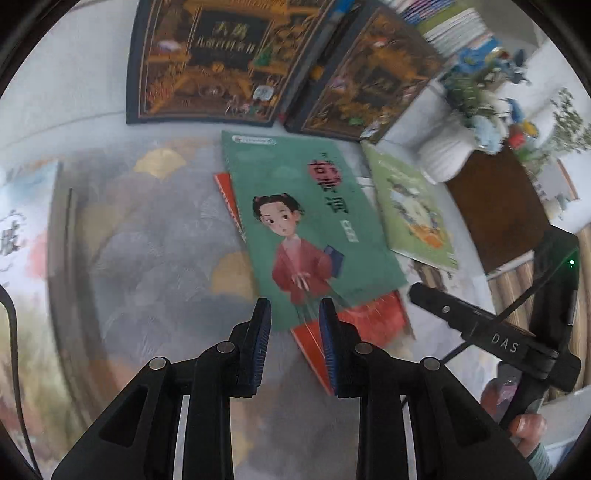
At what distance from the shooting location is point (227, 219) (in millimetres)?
194

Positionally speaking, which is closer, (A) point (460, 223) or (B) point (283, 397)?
(B) point (283, 397)

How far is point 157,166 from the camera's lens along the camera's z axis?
0.187m

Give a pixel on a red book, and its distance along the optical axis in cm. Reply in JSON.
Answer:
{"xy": [369, 321], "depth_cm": 19.9}

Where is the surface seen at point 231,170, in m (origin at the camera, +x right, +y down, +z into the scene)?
(-0.060, -0.074, 0.207)

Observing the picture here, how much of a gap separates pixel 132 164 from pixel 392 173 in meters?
0.358

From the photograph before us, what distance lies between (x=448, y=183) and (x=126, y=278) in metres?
0.699

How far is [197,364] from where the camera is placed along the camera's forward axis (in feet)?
0.214

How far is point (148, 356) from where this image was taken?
4.69 inches

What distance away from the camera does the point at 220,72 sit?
183 millimetres

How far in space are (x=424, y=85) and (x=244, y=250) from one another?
0.377m

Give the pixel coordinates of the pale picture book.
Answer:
(22, 236)

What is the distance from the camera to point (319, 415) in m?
0.147

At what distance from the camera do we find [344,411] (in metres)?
0.156

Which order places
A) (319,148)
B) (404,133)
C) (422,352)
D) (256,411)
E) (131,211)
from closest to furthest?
(256,411)
(131,211)
(422,352)
(319,148)
(404,133)

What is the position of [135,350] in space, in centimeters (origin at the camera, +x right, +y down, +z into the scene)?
(-10.9, 7.2, 11.6)

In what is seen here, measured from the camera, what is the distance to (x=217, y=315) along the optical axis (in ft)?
0.509

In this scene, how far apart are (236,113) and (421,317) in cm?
34.0
